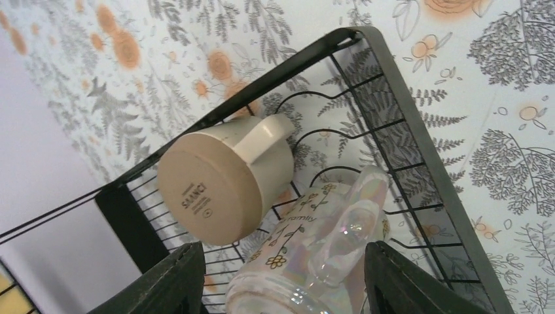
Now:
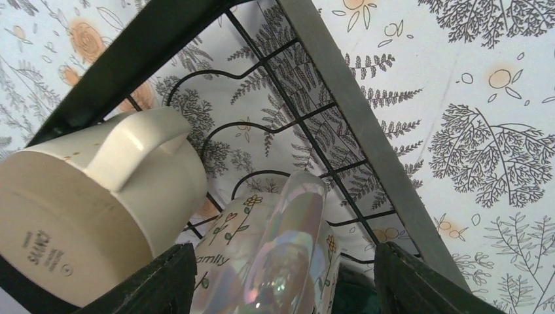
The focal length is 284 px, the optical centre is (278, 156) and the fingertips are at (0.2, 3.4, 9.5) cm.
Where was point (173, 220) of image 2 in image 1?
[274, 191]
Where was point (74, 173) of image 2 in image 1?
[228, 149]
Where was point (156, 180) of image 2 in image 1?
[269, 162]
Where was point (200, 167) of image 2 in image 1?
[291, 160]
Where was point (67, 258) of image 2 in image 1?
[212, 204]
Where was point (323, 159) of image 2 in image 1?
[386, 161]
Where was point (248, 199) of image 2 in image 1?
[325, 185]
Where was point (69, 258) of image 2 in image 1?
[213, 204]
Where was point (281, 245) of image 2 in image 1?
[359, 208]
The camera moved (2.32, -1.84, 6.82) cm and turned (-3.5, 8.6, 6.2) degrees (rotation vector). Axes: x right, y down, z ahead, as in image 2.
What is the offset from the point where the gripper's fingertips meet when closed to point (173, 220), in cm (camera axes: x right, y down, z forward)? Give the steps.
In image 1: (274, 191)
Lens distortion: small
Without the rotation = (274, 191) rotated by (3.5, -8.6, -6.2) degrees = (234, 176)
Parallax in x = 234 - 173 = 61 px
Pixels from centre = 234 - 278 = -44 px
Depth = (focal length * move right - pixels from centre * move ahead) / parallax = (284 * 2.32 - (-44) * 6.82) / 61 = (658.88 - (-300.08)) / 61 = 958.96 / 61 = 15.7 cm
Right of the camera = (x - centre x) * depth / focal length = (173 - 278) * 15.7 / 284 = -5.8 cm
Down from the camera = (y - centre y) * depth / focal length = (220 - 156) * 15.7 / 284 = 3.5 cm
Offset = (right, down, depth) - fingertips = (-5.8, 3.5, 15.7) - (0.2, 3.4, 9.5) = (-6.0, 0.1, 6.2) cm
Would the fingertips close on that exact spot? no
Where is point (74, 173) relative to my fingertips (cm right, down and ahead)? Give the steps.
In image 1: (228, 149)
Lens distortion: small
Without the rotation = (228, 149) rotated by (3.5, -8.6, -6.2) degrees = (181, 139)
Parallax in x = 181 - 74 = 107 px
Pixels from centre = 181 - 278 = -97 px
Depth = (focal length * move right - pixels from centre * move ahead) / parallax = (284 * 2.32 - (-97) * 6.82) / 107 = (658.88 - (-661.54)) / 107 = 1320.42 / 107 = 12.3 cm
Right of the camera = (x - centre x) * depth / focal length = (74 - 278) * 12.3 / 284 = -8.8 cm
Down from the camera = (y - centre y) * depth / focal length = (173 - 156) * 12.3 / 284 = 0.7 cm
Offset = (right, down, depth) - fingertips = (-8.8, 0.7, 12.3) - (0.2, 3.4, 9.5) = (-9.0, -2.7, 2.8) cm
Would the fingertips close on that exact spot? no
